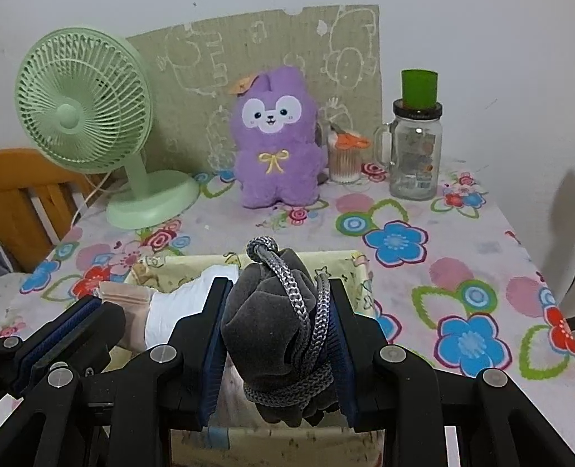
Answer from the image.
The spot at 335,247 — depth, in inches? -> 17.1 in.
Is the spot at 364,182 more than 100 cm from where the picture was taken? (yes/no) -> No
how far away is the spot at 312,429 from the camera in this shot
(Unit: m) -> Maybe 0.160 m.
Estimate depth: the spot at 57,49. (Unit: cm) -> Around 31.3 cm.
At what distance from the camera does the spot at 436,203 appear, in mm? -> Depth: 487 mm.
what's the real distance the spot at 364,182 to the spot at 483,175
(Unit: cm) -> Approximately 28.5 cm.
